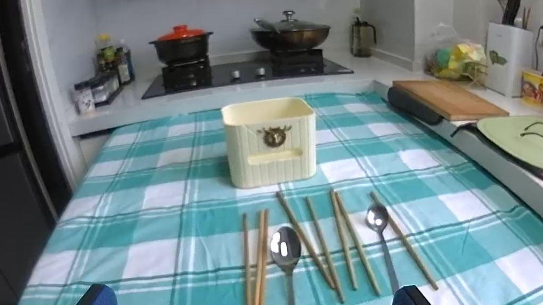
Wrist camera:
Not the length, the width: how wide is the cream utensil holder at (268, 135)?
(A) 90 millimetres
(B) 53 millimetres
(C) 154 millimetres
C
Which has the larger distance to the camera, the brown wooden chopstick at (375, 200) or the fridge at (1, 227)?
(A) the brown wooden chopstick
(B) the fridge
B
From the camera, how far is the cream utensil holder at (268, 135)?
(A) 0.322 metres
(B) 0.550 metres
B
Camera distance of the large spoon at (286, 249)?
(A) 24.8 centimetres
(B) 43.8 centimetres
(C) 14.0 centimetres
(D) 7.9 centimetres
B
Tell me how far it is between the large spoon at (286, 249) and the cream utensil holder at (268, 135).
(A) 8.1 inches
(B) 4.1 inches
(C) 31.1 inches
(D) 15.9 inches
A
